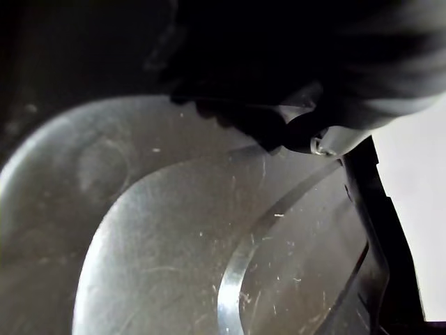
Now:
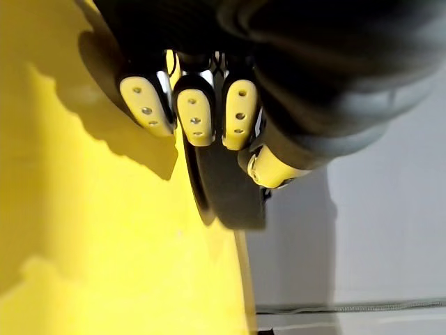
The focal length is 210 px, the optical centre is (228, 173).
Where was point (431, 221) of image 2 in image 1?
out of view
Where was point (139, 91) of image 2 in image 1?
moved
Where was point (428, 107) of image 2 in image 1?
out of view
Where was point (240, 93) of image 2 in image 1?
moved
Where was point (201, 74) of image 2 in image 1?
moved
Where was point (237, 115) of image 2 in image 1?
moved
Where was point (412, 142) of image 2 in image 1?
out of view
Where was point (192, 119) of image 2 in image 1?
moved
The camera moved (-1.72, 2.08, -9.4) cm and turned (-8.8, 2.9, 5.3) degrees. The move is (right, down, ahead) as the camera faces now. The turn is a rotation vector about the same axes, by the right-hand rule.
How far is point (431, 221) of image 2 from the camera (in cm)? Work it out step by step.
Match in image 1: out of view, so can't triangulate
Estimated depth: about 71.6 cm
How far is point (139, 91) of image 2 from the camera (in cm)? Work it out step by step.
Match in image 1: it moved, so can't triangulate
Estimated depth: about 8.8 cm
